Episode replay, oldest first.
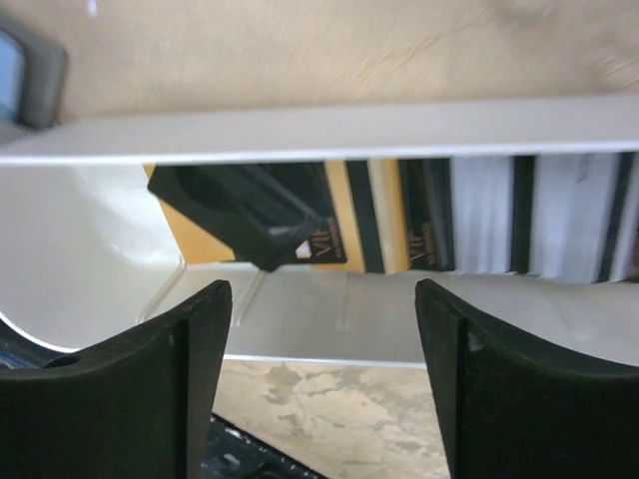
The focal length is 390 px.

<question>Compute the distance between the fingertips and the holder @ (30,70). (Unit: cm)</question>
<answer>19.6 centimeters</answer>
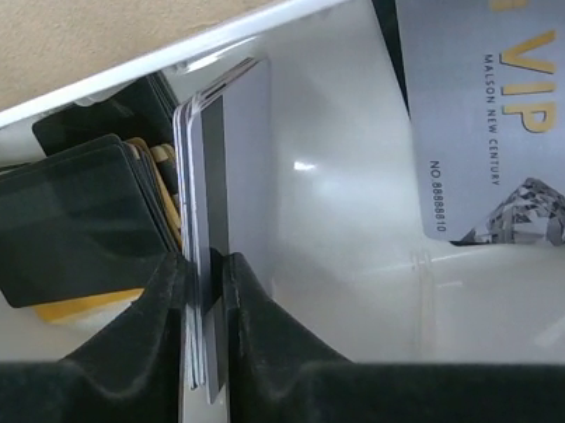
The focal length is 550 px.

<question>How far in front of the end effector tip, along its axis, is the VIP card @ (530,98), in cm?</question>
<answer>3.1 centimeters</answer>
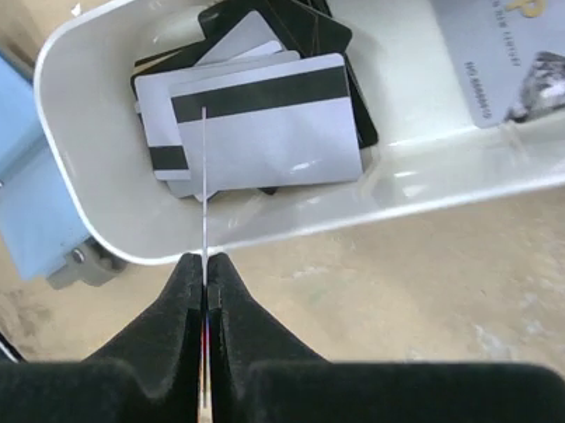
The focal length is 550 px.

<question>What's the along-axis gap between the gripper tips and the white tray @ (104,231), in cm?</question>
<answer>6.0 centimeters</answer>
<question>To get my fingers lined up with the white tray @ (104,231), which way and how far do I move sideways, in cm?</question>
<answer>4.5 centimeters left</answer>
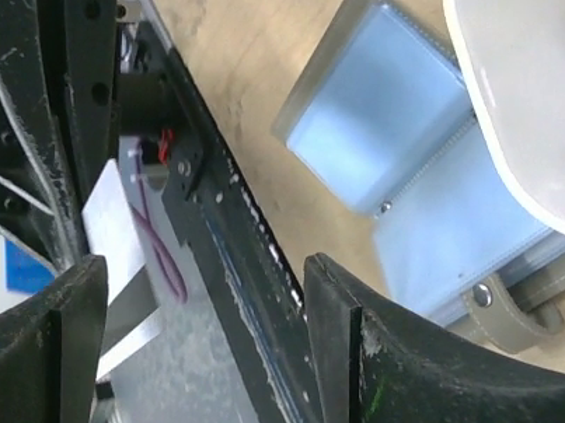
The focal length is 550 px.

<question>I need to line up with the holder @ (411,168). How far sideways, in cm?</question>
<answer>9.8 centimeters right</answer>
